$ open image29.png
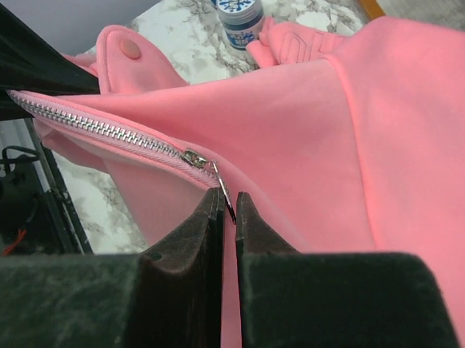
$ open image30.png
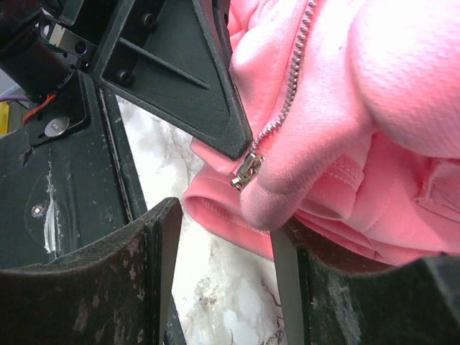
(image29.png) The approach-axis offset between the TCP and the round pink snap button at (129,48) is 11.4 centimetres.
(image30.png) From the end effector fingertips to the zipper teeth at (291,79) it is 7.5 centimetres.
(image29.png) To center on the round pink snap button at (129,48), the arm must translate left.
